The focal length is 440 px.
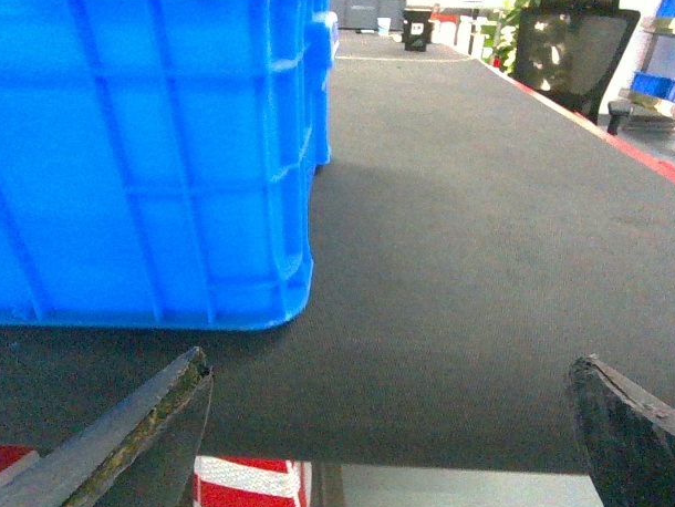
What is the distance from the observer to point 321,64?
0.296 m

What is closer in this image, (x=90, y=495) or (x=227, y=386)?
(x=90, y=495)

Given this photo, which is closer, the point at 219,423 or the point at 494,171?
the point at 219,423

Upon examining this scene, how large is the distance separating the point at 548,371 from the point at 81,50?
25.5cm

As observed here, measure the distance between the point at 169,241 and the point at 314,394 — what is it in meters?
0.102

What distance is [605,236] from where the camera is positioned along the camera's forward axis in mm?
356

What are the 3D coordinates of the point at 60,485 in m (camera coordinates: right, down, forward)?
(-0.038, 0.032, 0.061)

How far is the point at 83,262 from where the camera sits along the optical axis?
0.219 meters

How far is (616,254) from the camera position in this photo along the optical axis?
0.330m

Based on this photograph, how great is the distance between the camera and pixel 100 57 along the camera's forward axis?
169 mm

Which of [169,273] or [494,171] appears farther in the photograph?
[494,171]

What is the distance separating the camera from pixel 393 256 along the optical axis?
32.2 cm

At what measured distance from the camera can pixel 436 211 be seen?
39.4cm

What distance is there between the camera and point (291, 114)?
7.99 inches

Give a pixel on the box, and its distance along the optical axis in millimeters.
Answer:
(156, 156), 189 millimeters

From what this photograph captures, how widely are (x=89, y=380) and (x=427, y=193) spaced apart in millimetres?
325

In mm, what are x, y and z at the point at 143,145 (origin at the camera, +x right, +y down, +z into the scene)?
(-80, -45, 187)

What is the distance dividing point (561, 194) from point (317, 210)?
0.814ft
